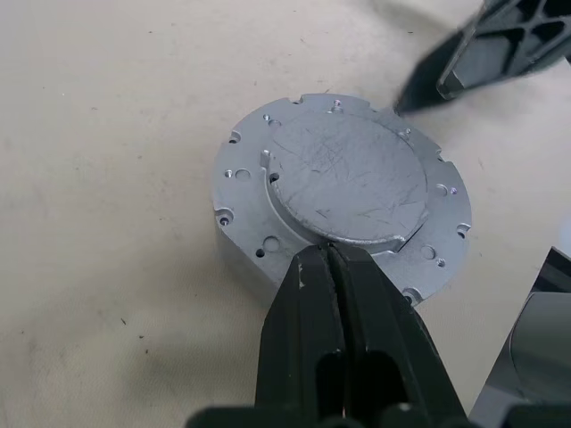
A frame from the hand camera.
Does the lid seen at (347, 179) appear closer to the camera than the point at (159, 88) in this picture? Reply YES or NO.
YES

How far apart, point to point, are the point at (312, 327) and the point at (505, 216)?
~15.2 cm

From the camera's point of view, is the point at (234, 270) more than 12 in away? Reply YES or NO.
NO

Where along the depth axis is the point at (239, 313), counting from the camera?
~12.3 cm

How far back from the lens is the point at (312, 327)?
~6.1 cm

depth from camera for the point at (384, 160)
~12.2 cm

